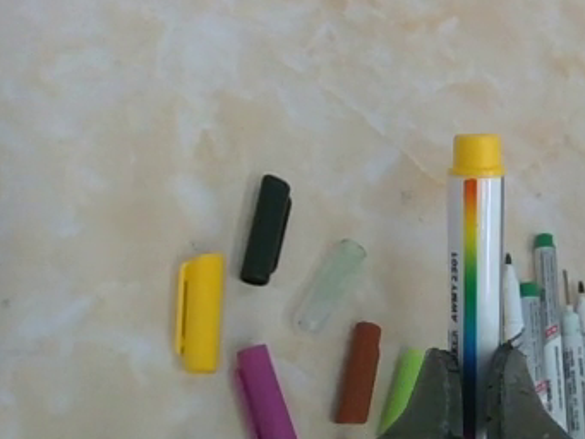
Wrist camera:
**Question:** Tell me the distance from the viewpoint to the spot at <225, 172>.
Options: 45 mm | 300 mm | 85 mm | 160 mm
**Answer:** 300 mm

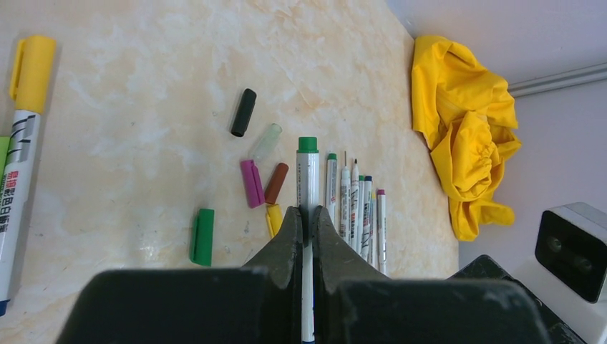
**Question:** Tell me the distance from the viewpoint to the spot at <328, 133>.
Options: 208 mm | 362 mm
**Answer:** 362 mm

